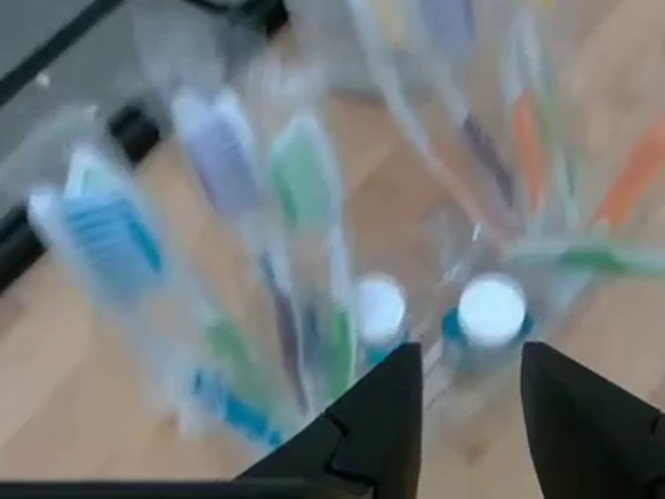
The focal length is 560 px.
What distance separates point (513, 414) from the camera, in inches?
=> Approximately 10.1 inches
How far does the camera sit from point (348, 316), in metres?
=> Approximately 0.181 metres
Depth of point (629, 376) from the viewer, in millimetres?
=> Approximately 251 millimetres
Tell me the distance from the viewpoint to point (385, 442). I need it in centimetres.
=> Approximately 6.6 centimetres
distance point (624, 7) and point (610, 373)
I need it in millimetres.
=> Approximately 224 millimetres
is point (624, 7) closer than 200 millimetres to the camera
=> Nope
